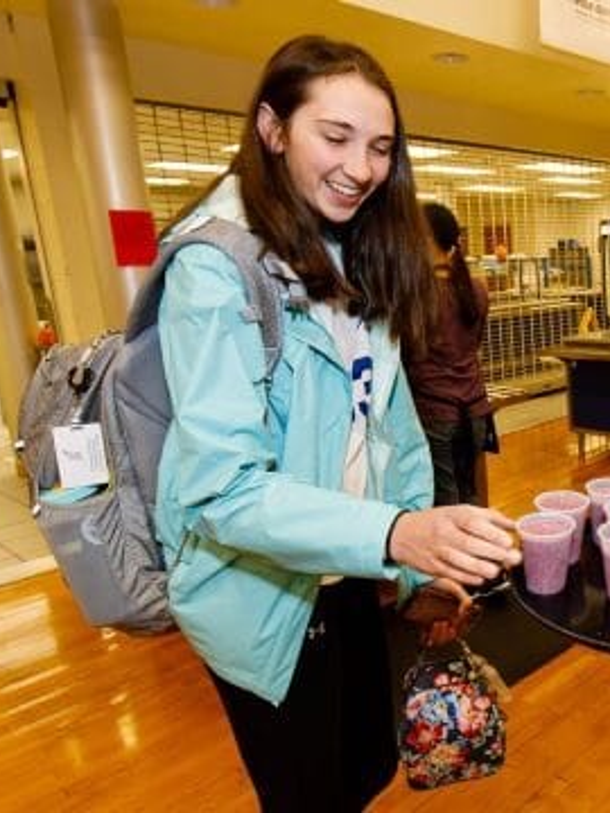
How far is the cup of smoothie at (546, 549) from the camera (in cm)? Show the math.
Endpoints: (546, 511), (546, 597)
Real size ≈ 13.1 cm
Size in pixels = 597 - 511 = 86 px
Focal length ≈ 660 px
Depth = focal length × real size / size in pixels = 660 × 13.1 / 86 = 100.5 cm
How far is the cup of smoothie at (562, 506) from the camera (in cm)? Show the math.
Endpoints: (537, 495), (579, 560)
Real size ≈ 13.0 cm
Size in pixels = √((579 - 537)² + (560 - 495)²) = 77 px
Depth = focal length × real size / size in pixels = 660 × 13.0 / 77 = 111.4 cm
